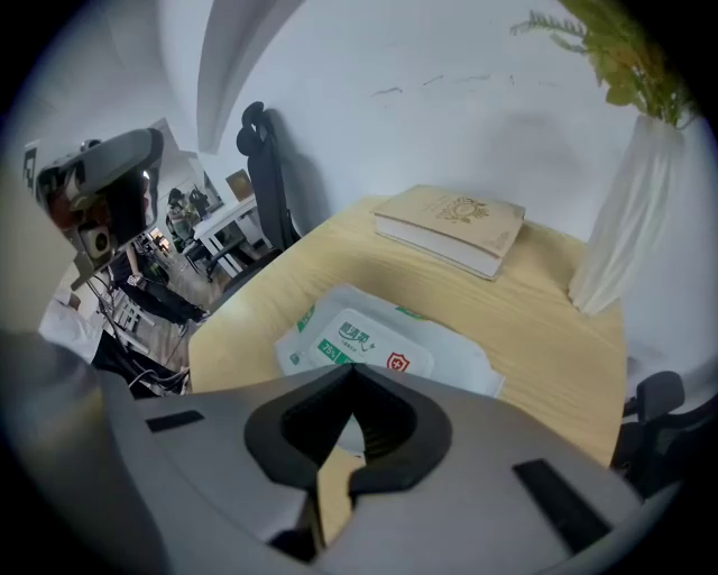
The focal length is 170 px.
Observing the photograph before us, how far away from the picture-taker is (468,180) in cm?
27.3

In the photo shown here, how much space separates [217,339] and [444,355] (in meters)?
0.357

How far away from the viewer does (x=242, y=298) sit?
0.310 metres

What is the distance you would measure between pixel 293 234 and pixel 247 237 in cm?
205.6

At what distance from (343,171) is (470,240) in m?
0.468

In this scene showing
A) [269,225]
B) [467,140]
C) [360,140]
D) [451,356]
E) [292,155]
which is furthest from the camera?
[269,225]

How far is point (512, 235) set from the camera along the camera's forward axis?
0.552ft

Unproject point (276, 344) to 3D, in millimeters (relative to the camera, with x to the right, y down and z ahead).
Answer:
(-94, 70, 178)

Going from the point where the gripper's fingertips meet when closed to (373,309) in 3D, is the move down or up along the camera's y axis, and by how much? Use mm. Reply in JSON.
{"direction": "up", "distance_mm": 28}

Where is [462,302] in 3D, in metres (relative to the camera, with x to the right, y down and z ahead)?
(0.124, 0.023, 0.183)

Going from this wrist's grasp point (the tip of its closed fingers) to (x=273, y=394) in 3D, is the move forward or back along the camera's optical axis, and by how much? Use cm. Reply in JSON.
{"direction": "back", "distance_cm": 4.5}

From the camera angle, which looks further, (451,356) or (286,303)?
(286,303)

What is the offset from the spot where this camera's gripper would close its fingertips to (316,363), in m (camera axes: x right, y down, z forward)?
(-0.029, 0.016, 0.029)

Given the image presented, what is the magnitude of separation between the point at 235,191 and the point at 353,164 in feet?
4.090

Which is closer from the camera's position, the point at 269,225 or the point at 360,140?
the point at 360,140

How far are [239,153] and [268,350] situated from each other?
146.6cm

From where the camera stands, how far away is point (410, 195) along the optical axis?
0.301 meters

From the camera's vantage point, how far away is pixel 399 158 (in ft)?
1.116

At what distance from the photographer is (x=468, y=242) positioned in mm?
182

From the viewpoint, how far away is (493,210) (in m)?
0.207

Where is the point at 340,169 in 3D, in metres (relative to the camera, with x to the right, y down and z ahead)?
(-0.058, -0.369, 0.487)

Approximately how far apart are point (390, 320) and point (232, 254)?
3.719 ft

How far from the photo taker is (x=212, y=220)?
3.641 ft

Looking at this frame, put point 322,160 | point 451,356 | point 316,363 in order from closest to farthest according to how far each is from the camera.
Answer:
point 451,356, point 316,363, point 322,160

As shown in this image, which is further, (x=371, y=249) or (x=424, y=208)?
(x=371, y=249)

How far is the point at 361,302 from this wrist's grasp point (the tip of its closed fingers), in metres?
0.074

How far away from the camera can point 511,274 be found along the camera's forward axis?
183 millimetres
